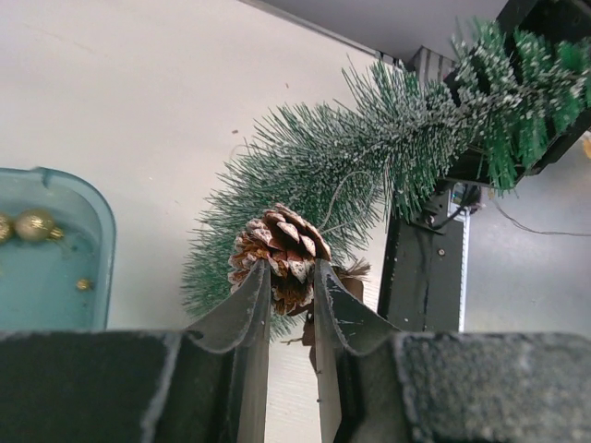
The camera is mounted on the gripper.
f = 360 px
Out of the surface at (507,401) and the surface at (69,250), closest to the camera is the surface at (507,401).
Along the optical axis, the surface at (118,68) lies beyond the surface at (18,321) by 146 mm.
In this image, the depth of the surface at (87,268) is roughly 437 mm.
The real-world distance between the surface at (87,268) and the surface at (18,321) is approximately 86 mm.
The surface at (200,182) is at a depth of 518 mm.
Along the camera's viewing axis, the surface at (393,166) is 196 mm out.
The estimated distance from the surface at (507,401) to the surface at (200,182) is 518 mm.
